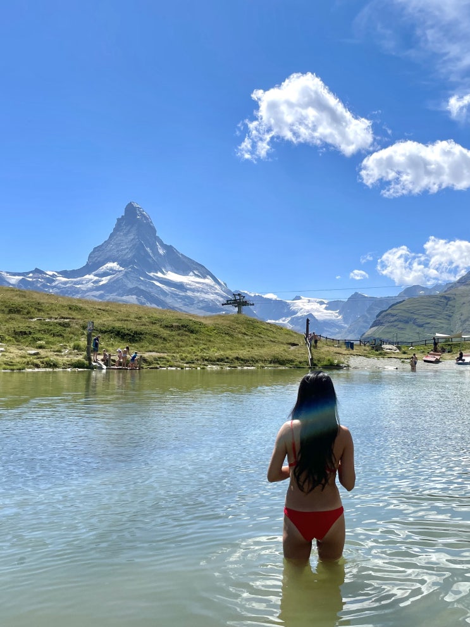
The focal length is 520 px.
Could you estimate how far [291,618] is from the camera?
5371 mm

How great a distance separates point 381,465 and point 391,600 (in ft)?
21.8

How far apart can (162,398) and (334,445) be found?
66.0 ft

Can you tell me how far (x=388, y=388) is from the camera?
34.5 metres

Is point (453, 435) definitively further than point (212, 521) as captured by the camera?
Yes

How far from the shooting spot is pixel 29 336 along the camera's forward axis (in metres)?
57.0

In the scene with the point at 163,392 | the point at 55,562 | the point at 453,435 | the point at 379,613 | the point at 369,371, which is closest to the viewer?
the point at 379,613

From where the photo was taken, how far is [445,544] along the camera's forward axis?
7.42 m

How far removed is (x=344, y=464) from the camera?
19.4ft

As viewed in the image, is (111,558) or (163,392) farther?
(163,392)

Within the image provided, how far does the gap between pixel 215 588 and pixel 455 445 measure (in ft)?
34.8

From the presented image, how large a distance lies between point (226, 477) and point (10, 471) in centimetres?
467

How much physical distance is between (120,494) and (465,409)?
18211 millimetres

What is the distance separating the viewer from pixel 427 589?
6035 millimetres

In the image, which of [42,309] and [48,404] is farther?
[42,309]

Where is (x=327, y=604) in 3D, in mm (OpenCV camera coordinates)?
(1003, 3161, 5617)

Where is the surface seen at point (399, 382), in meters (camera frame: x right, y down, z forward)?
(12.76, 5.35, 40.12)

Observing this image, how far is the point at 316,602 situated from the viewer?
5.66 metres

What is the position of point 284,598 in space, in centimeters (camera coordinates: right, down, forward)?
(56, 318, 578)

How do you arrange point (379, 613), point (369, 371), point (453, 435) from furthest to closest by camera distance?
point (369, 371), point (453, 435), point (379, 613)

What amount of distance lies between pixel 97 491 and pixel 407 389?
27.6 m

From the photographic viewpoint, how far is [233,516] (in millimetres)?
8586

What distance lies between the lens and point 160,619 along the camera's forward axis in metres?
5.31
